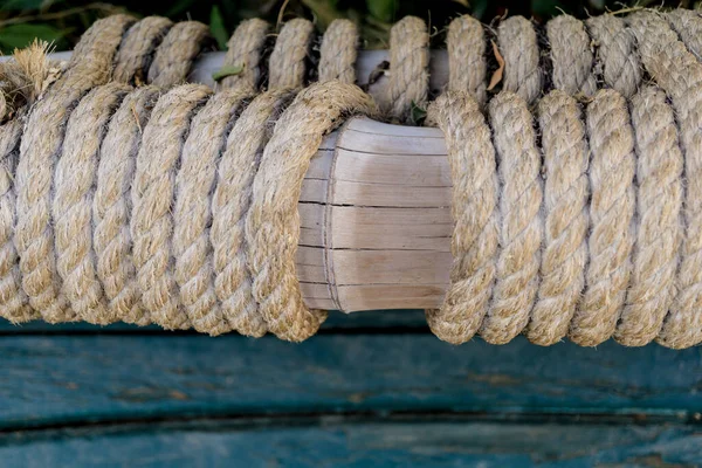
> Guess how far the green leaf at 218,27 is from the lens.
477 millimetres.
